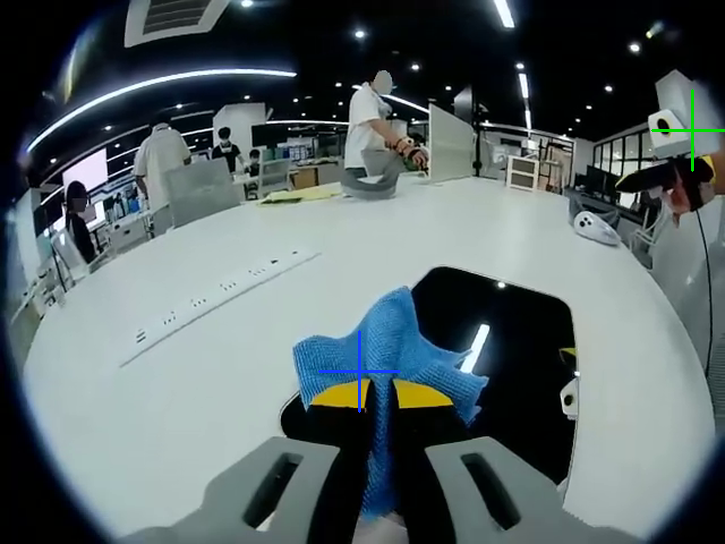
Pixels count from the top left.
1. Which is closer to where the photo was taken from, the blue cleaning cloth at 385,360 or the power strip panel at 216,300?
blue cleaning cloth
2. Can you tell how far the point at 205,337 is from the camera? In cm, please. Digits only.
16.7
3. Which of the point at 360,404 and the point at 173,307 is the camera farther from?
point at 173,307
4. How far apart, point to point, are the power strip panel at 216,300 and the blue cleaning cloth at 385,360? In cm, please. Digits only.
19.8
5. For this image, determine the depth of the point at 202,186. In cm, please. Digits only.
105.4
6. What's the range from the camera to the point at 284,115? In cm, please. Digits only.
503.0
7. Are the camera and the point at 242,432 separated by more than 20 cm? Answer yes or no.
No
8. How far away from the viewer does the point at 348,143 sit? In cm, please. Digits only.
135.4
